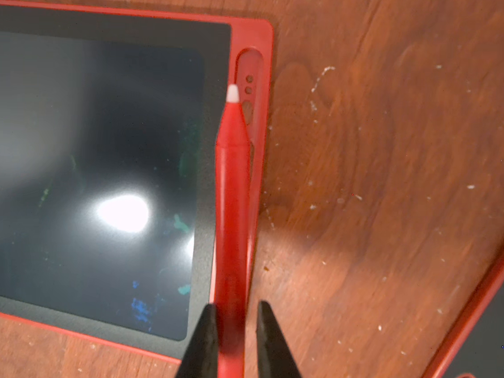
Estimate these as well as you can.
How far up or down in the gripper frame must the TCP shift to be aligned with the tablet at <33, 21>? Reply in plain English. The up/down offset of the tablet at <33, 21> from the tool axis, in the tool frame, is 0.078m up.
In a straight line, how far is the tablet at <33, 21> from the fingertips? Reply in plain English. The distance separating the tablet at <33, 21> from the fingertips is 0.130m.
